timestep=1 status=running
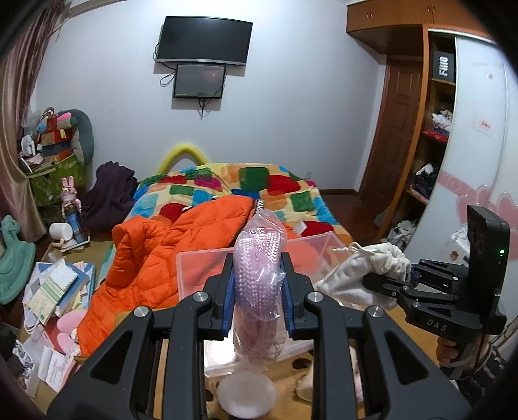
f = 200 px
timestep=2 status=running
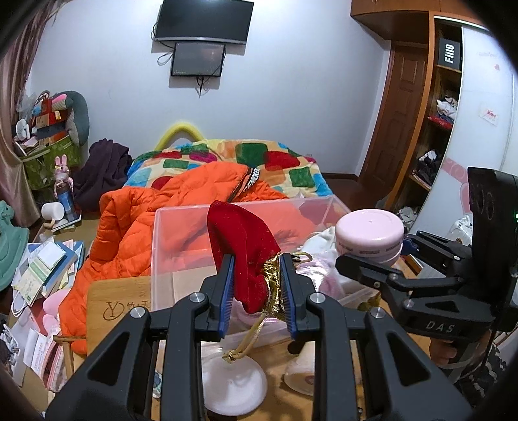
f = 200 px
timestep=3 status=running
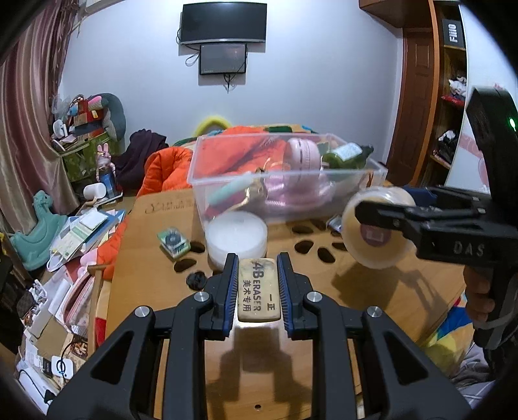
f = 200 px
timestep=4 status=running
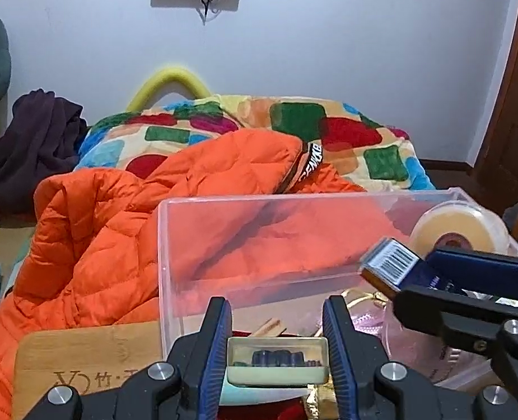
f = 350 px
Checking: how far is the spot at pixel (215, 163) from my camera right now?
Approx. 0.34 m.
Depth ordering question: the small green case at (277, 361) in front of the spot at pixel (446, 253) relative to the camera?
Yes.
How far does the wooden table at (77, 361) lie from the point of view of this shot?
Approx. 0.19 m.
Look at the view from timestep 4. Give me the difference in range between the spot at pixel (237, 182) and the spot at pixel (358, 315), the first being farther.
Approx. 0.14 m.
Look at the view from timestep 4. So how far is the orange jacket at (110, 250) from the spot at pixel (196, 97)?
Approx. 1.49 m.
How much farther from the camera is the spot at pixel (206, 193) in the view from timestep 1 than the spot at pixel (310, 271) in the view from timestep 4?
0.54 m.
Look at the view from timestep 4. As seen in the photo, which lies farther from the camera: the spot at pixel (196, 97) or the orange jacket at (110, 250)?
The spot at pixel (196, 97).
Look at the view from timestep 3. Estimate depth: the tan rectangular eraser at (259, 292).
Approx. 0.10 m.
